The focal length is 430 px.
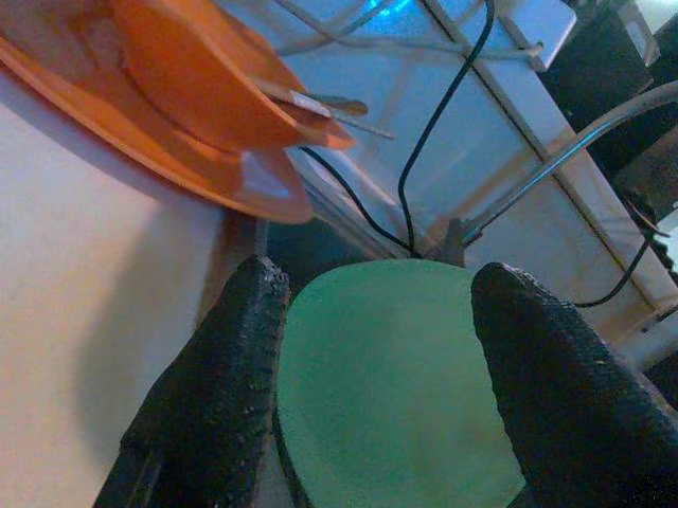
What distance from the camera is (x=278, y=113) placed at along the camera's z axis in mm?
222

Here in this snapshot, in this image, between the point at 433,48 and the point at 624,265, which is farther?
the point at 624,265

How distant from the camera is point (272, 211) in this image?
9.52 inches

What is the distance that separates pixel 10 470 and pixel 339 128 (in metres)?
0.289

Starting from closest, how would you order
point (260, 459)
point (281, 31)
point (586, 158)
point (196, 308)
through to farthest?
point (260, 459), point (196, 308), point (281, 31), point (586, 158)

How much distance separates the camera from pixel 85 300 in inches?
5.47

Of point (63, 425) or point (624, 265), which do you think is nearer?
point (63, 425)

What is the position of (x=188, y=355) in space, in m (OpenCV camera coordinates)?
(-0.025, 0.015, 0.069)

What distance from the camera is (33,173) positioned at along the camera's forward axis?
6.03 inches

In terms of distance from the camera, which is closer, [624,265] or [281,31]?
[281,31]

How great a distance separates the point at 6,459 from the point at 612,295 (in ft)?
2.085

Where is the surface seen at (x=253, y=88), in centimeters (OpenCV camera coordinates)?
(-4.3, -8.4, 20.7)

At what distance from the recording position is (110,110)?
0.210 metres

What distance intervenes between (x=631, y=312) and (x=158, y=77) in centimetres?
66.3

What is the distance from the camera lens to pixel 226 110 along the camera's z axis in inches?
9.17

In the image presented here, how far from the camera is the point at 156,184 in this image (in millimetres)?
207

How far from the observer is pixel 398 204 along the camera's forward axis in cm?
51.5

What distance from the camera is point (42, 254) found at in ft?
0.446

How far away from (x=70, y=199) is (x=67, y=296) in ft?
0.151

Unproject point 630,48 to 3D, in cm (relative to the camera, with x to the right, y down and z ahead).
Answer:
(36.3, -26.7, 52.5)

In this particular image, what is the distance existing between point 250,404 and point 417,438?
172mm

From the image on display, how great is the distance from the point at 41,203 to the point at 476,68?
1.364 ft

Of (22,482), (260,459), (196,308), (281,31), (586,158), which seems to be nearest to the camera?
(260,459)
